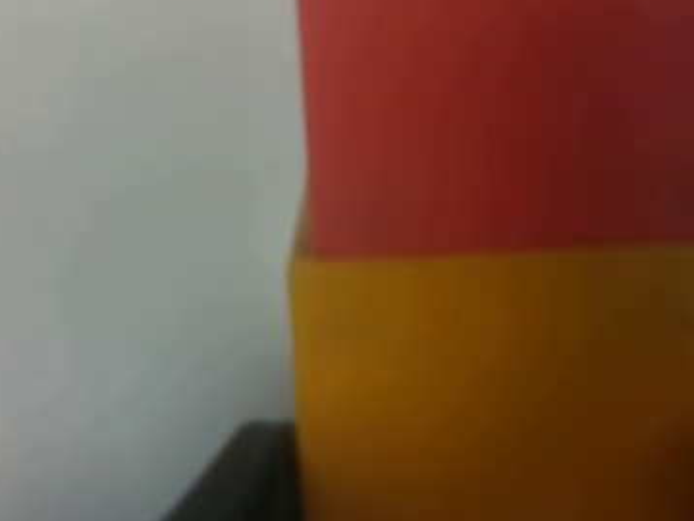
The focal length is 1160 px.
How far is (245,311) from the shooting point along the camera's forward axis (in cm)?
14.9

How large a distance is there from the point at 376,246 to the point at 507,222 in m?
0.01

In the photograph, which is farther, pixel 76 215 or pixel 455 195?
pixel 76 215

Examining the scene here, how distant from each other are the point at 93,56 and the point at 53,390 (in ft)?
0.14

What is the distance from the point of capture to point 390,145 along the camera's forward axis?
0.325 ft

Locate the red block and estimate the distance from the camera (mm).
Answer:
[529, 14], 96 mm

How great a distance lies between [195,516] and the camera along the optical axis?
0.10 metres

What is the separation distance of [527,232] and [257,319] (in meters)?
0.06

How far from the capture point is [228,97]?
14.0cm

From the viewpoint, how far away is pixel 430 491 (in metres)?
0.11

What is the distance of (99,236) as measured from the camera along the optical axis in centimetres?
14.5

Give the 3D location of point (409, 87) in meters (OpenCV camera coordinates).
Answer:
(0.005, -0.015, 0.097)

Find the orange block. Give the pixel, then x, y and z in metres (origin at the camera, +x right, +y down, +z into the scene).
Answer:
[507, 379], at (0.015, 0.011, 0.109)

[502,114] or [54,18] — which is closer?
[502,114]

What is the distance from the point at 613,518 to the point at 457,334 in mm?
24

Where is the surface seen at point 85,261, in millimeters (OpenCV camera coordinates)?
(-32, 0, 146)

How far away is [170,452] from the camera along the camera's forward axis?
155 mm

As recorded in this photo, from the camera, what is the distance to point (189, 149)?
0.466 feet
